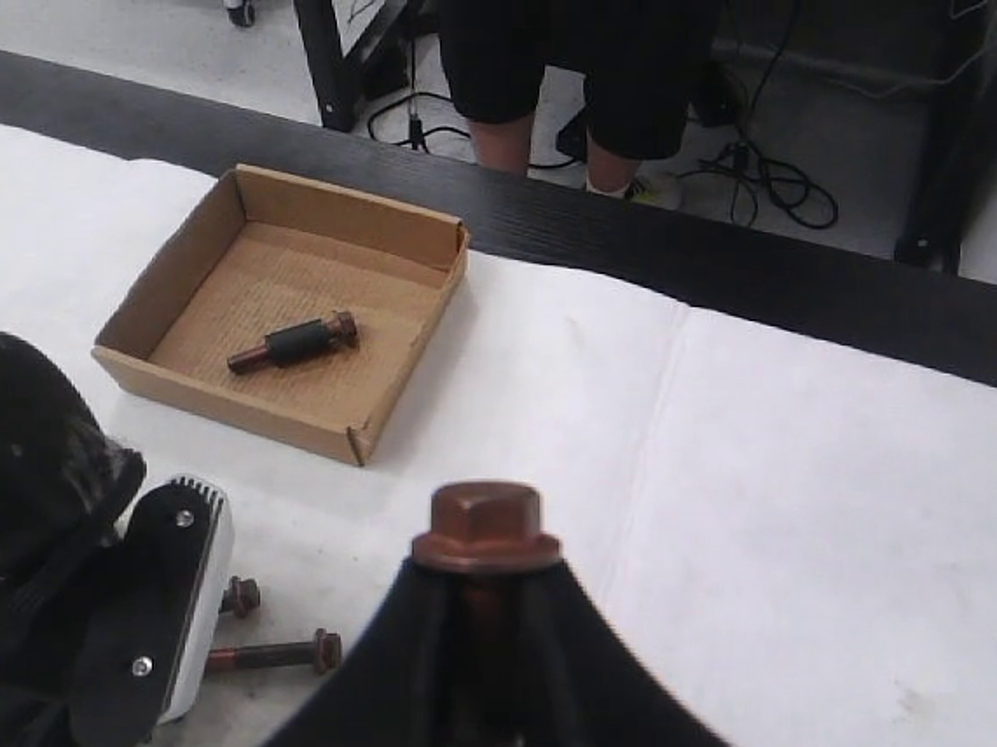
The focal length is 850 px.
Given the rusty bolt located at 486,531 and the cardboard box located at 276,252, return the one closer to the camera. rusty bolt
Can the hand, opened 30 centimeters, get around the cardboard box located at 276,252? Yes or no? yes
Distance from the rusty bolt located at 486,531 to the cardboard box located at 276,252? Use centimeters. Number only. 46.1
